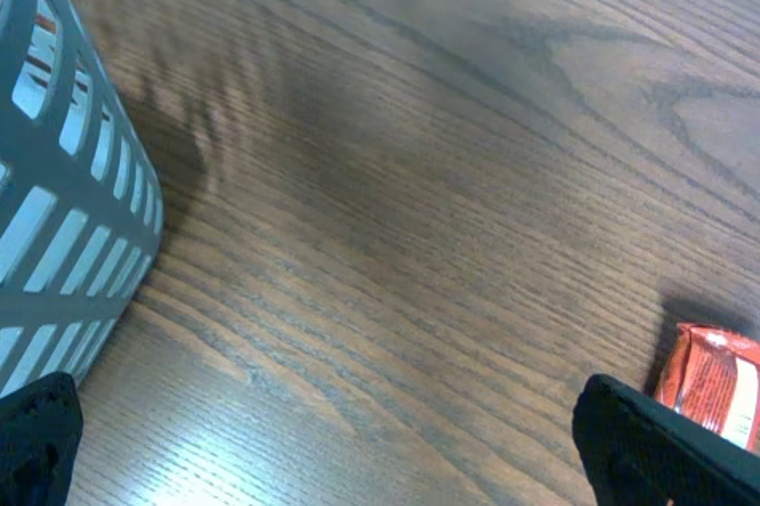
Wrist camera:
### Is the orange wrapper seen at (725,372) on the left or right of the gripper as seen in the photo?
Right, as far as I can tell.

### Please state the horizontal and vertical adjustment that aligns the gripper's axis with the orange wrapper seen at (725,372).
Shift 7.5 in right and 3.9 in down.

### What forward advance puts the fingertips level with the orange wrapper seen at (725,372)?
Roughly 4.6 in ahead of the tips.

